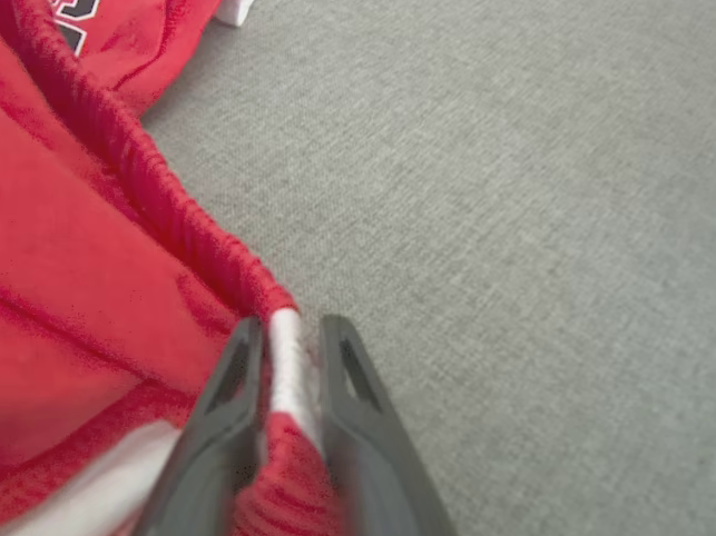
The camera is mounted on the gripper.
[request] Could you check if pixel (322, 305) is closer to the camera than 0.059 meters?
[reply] no
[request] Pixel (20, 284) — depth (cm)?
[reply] 9.2 centimeters
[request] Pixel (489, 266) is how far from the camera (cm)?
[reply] 13.3 centimeters
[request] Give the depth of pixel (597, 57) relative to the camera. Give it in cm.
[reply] 20.2 centimeters
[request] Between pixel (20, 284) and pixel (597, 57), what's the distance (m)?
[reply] 0.195 meters
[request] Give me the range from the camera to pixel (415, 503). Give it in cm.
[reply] 6.8 centimeters
